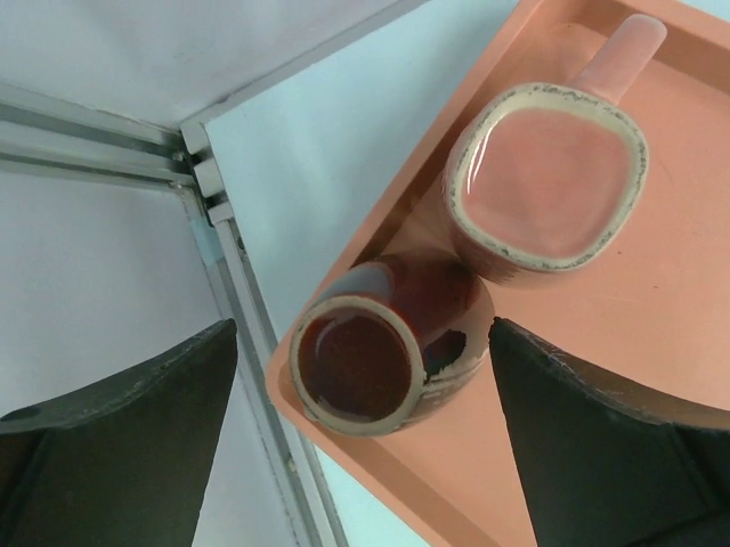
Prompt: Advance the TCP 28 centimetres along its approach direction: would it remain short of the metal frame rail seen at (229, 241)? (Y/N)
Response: N

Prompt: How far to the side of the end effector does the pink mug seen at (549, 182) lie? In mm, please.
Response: 46 millimetres right, more or less.

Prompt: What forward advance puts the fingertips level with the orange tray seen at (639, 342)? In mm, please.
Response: 13 millimetres more.

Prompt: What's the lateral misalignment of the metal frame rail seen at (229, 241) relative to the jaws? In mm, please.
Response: Approximately 86 millimetres left.

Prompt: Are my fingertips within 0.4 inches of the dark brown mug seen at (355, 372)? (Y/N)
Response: N

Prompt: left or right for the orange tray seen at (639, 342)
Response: It's right for the orange tray seen at (639, 342).

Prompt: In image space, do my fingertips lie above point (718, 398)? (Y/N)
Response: Y.

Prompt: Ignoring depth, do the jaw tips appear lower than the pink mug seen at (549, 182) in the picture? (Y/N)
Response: Y.

